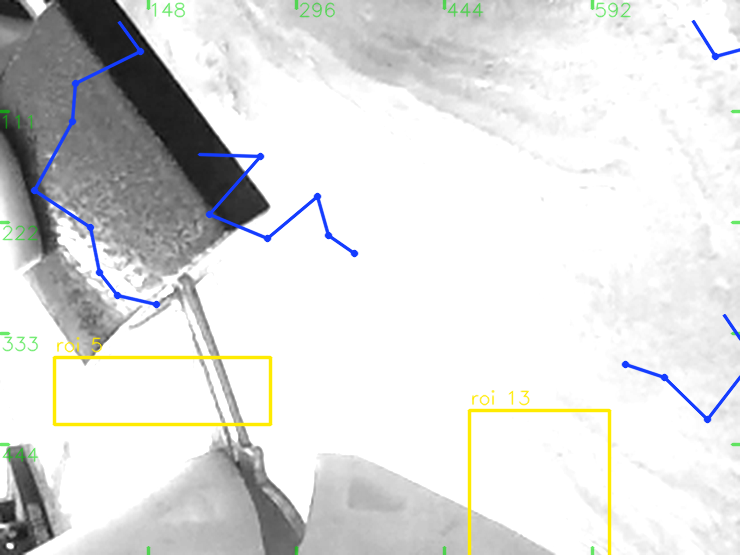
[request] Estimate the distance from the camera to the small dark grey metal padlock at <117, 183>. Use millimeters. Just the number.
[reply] 83
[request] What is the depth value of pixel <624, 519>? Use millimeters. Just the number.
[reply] 87
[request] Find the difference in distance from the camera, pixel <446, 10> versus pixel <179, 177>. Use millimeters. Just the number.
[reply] 23
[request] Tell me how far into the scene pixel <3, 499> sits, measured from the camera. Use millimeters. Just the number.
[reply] 496
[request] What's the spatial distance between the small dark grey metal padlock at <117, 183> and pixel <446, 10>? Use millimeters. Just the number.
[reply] 44
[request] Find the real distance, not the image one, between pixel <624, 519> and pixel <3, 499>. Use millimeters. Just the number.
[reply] 479
